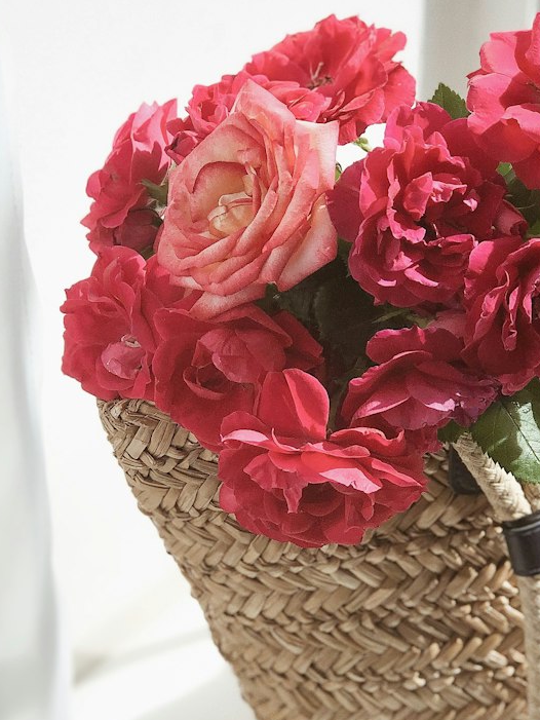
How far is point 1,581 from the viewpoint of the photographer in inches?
19.4

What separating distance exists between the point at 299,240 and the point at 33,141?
0.40 meters

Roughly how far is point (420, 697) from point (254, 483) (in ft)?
0.71

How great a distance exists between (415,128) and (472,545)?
0.74ft

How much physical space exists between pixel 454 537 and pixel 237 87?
252 mm

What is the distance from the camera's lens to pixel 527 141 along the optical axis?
500 millimetres

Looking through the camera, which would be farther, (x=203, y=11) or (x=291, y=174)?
(x=203, y=11)

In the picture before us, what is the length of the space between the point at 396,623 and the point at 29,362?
249mm

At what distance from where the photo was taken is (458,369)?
0.51m

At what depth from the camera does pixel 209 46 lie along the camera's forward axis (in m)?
0.97

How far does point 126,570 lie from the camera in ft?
3.40

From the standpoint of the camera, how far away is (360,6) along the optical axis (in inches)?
42.9

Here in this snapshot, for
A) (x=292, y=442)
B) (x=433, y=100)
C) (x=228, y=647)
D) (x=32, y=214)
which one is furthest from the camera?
(x=32, y=214)

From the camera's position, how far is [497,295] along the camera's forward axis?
48 cm

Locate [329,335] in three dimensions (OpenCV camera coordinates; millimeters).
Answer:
(27, -11, 536)

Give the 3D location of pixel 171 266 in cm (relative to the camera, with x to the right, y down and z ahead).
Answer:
(-4, -4, 50)

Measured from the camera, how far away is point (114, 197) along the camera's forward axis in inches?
23.1

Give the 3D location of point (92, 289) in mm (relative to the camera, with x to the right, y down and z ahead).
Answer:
(-84, -33, 567)

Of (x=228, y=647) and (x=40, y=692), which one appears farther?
(x=228, y=647)

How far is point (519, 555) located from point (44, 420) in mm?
449

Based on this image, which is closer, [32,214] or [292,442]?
[292,442]

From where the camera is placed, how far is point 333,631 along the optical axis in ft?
2.05

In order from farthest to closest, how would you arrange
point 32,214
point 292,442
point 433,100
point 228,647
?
point 32,214, point 228,647, point 433,100, point 292,442
